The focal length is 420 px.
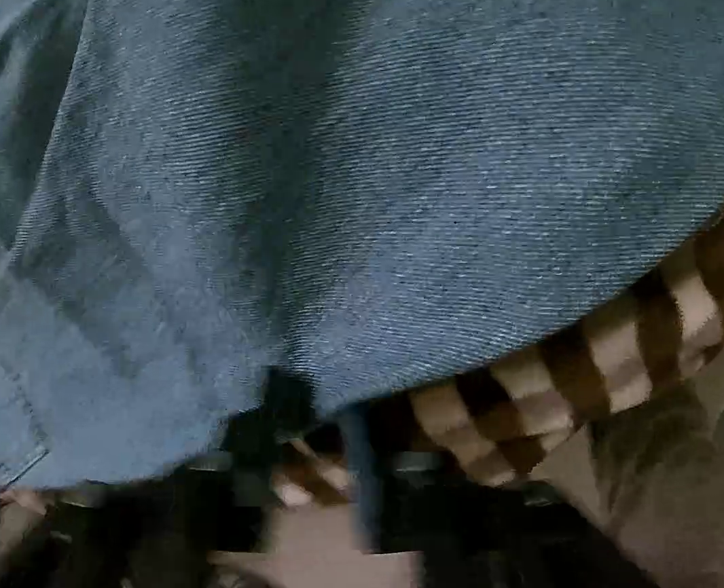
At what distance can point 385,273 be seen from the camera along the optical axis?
7.8 cm

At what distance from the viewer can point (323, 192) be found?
0.250ft

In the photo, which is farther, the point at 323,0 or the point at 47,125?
the point at 47,125

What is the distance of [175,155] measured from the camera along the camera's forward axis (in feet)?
0.24

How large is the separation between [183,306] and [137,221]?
0.03m

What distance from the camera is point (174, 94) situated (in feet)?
0.22

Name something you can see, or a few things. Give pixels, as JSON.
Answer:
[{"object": "checked fleece", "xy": [689, 300]}]

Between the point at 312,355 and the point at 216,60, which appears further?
the point at 312,355

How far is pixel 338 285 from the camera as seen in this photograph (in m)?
0.08

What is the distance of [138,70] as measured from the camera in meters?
0.07

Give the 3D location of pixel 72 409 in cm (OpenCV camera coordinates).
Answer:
(-11.2, 4.8, 12.9)

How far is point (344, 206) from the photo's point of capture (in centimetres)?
7.7

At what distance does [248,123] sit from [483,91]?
43 millimetres

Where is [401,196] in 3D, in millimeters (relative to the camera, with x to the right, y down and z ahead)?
(7, -17, 73)

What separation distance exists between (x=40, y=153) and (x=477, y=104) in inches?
4.79

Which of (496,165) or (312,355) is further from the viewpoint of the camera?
(312,355)

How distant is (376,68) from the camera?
6.4cm

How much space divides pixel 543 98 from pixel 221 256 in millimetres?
69
